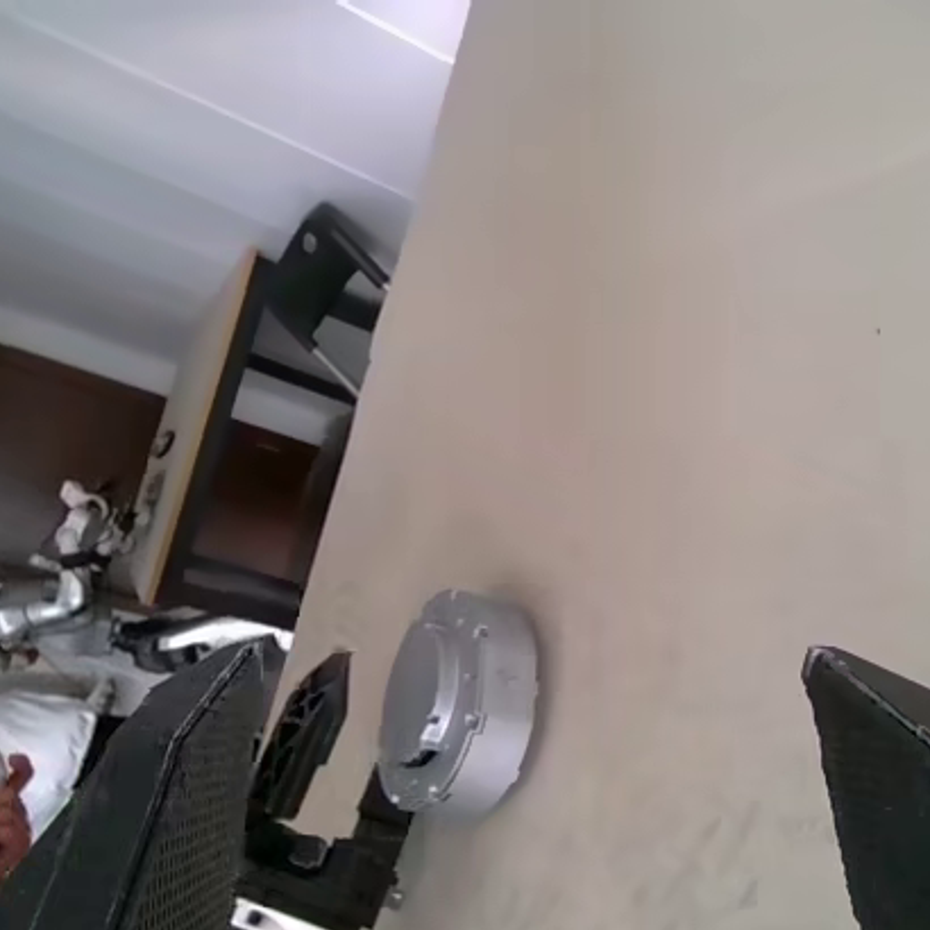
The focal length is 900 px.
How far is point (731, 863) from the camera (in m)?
0.232
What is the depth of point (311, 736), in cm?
38.3
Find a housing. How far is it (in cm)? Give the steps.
Location: (459, 699)
Opposite edges: (442, 818), (479, 594)
Span in the image = sqrt((479 - 442)^2 + (818 - 594)^2) = 227 px
Physical span: about 8.8 cm
Depth = focal length * physical span / span in the image = 900 * 8.8 / 227 = 34.9 cm
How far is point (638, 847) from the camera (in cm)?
26.4
